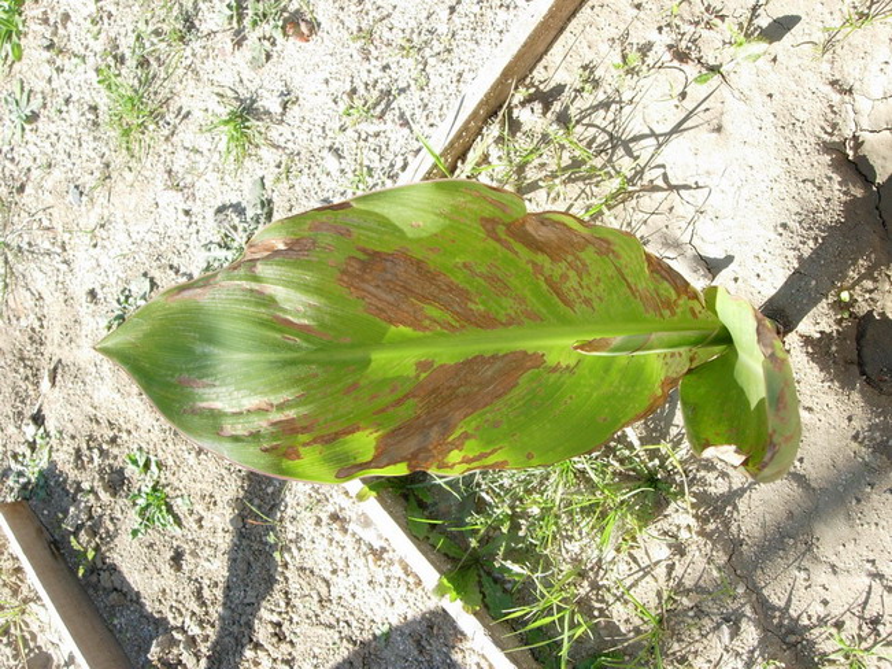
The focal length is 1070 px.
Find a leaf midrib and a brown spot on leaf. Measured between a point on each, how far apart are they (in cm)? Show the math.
Leaf midrib: pixel (491, 342), depth ≈ 67.4 cm
Brown spot on leaf: pixel (444, 409), depth ≈ 67.6 cm
Difference in the image plane ≈ 5.2 cm
Depth difference = 67.6 - 67.4 = 0.2 cm
Total distance = √(difference in the image plane² + depth difference²) = √(5.2² + 0.2²) = 5.2 cm
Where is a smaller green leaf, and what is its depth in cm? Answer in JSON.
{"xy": [744, 395], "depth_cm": 70.2}
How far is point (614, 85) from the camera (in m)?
0.912
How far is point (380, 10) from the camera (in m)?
1.003
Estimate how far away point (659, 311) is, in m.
0.723
